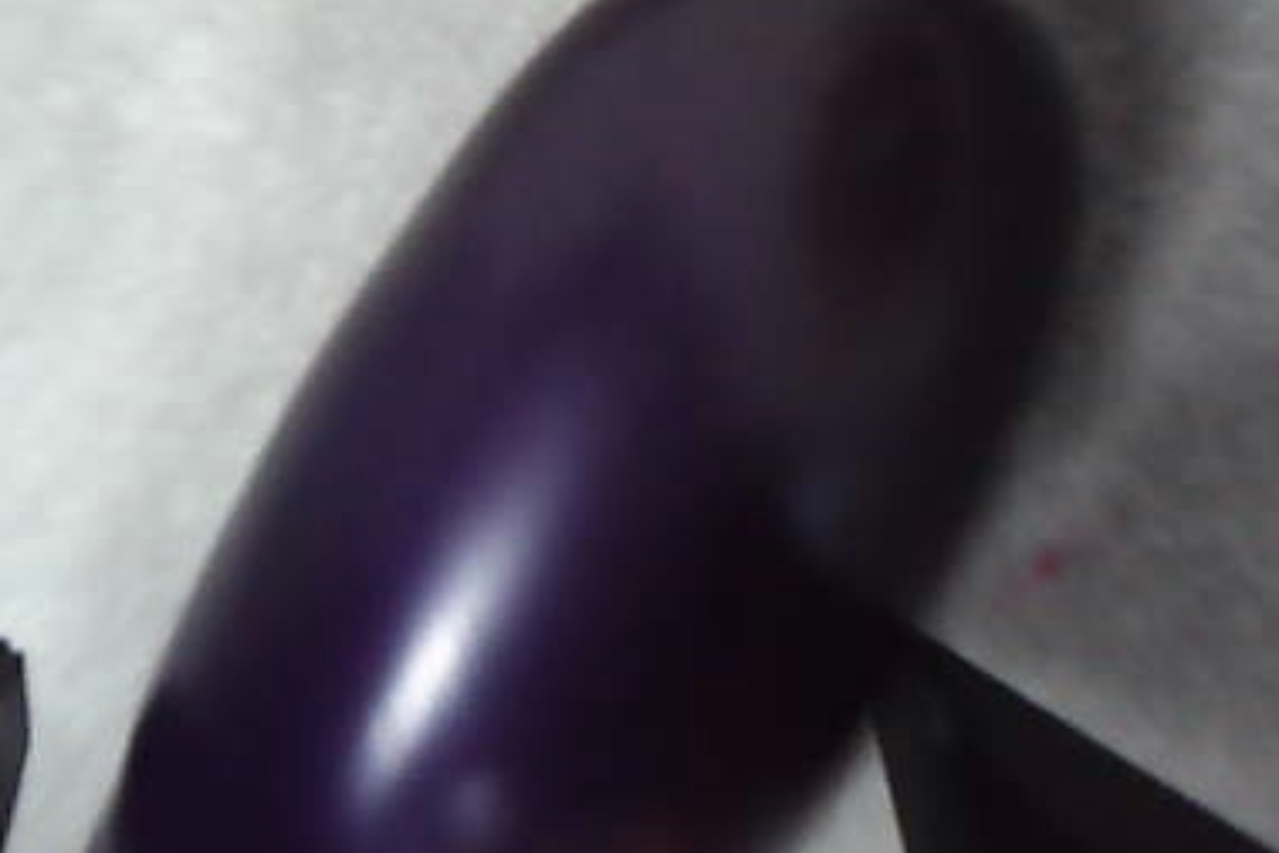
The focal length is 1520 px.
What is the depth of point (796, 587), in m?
0.099
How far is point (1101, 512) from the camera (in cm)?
12.5
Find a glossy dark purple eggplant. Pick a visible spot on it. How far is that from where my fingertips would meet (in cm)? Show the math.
Where the fingertips would meet: at (462, 683), depth ≈ 12.3 cm
Glossy dark purple eggplant: at (590, 594), depth ≈ 9.7 cm
Ahead = object depth − fingertip depth = 9.7 − 12.3 = -2.6 cm
Right of the fingertips ≈ 0.8 cm
Down from the fingertips ≈ -1.2 cm
Straight-line distance = √(ahead² + right² + down²) = √((-2.6)² + 0.8² + (-1.2)²) = 3.0 cm
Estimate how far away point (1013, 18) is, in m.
0.107
